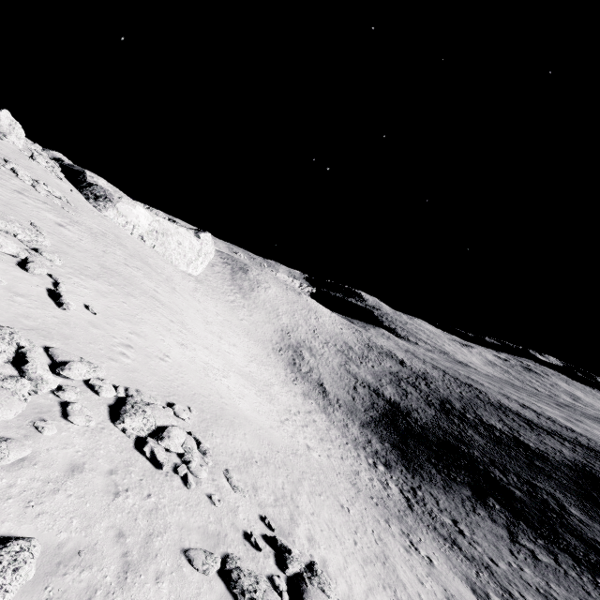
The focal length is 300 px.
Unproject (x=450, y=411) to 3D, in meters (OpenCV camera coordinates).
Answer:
(29.86, 22.05, 59.53)

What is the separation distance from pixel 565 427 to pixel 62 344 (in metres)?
102

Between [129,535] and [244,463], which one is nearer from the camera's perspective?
[129,535]

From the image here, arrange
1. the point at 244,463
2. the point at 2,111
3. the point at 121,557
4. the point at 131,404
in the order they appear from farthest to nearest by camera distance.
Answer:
the point at 2,111
the point at 244,463
the point at 131,404
the point at 121,557

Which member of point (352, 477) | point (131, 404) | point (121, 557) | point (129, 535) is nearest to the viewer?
point (121, 557)

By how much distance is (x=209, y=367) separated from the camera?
22859mm

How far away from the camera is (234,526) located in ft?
33.0

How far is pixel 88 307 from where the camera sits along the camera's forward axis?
15.1 meters

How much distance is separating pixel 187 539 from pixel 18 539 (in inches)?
163

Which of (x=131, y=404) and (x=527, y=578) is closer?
(x=131, y=404)

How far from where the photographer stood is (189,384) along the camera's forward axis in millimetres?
17656

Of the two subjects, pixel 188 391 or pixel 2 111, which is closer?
pixel 188 391

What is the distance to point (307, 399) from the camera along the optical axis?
43219 mm

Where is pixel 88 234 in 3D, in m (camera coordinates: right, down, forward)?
(-17.79, -5.48, 25.25)

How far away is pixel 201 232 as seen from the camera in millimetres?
51969

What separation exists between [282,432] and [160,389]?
44.4 feet

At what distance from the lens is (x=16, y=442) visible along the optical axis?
6.78m

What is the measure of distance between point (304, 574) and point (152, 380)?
33.2 feet

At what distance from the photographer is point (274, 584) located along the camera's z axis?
873 cm

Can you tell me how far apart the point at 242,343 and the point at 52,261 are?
29.8 m

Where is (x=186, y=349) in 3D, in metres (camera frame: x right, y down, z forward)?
(-8.26, 3.57, 21.77)

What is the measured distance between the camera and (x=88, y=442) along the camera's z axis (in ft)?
27.9

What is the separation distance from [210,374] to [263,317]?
3980cm
